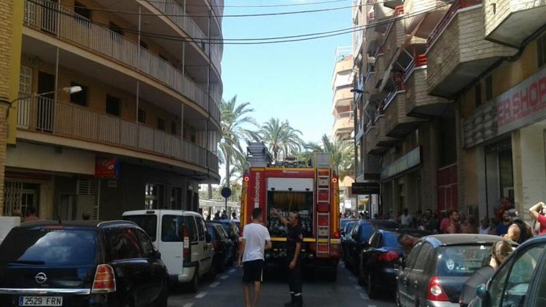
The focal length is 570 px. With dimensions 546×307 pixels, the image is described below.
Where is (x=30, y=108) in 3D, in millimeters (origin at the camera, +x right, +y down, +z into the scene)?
(-6778, -1250, 15891)

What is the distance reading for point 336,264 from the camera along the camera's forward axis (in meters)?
14.5

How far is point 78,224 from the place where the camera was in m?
7.39

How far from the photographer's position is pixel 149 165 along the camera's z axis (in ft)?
80.1

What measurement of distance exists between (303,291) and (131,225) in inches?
221

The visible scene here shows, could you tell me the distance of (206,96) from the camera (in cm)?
2958

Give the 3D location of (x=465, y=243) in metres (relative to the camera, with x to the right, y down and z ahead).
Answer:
(2.47, 1.15, 7.27)

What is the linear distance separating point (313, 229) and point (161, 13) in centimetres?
1241

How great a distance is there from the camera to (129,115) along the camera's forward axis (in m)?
23.5

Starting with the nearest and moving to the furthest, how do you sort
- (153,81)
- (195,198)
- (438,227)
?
(438,227) < (153,81) < (195,198)

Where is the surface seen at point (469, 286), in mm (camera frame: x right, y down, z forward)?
(2049, 1392, 5926)

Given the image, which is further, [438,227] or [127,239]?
[438,227]

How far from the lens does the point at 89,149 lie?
18.0 meters

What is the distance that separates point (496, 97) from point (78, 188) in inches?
537

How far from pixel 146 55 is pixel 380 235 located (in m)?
13.3

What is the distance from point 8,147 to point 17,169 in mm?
1222

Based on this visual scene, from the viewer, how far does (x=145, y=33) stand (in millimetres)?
22859

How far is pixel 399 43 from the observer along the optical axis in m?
23.5

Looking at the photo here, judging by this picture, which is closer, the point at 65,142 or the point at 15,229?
the point at 15,229

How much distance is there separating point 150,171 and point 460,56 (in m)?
15.7

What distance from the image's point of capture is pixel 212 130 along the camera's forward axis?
34000 millimetres

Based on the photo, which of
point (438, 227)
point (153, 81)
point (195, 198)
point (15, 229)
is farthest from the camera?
point (195, 198)

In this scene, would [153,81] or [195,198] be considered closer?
[153,81]
